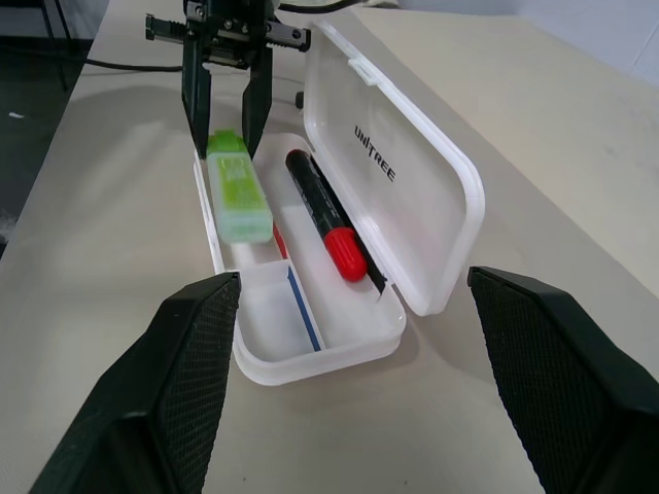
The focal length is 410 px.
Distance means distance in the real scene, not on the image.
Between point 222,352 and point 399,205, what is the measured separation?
0.497 ft

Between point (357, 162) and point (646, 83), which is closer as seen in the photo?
point (357, 162)

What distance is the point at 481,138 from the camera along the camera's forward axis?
407 millimetres

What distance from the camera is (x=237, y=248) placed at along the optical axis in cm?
25.1

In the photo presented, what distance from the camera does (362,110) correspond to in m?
0.233

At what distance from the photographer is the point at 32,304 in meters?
0.206

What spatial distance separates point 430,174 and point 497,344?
0.111 m

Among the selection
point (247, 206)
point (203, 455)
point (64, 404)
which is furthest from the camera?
point (247, 206)

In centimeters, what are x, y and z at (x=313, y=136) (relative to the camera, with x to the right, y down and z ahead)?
(-0.8, -8.3, 30.5)

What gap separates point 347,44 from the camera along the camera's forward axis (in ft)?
0.736

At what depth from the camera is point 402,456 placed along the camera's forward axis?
17.6cm

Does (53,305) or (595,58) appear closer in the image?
(53,305)

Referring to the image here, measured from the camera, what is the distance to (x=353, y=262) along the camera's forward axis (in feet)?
0.761

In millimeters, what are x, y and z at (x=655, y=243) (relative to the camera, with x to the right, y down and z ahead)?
(260, -3, 314)

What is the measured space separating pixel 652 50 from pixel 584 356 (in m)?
0.742

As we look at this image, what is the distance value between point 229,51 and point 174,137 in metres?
0.096

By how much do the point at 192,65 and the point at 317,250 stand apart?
5.52 inches

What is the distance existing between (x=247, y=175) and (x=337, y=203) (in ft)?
0.204

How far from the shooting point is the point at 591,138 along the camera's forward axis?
43.9 centimetres

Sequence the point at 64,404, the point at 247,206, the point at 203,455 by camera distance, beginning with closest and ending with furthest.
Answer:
the point at 203,455 < the point at 64,404 < the point at 247,206

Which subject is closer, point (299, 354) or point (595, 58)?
point (299, 354)

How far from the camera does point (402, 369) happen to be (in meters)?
0.209

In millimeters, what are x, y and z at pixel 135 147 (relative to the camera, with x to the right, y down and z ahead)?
(-146, -77, 313)
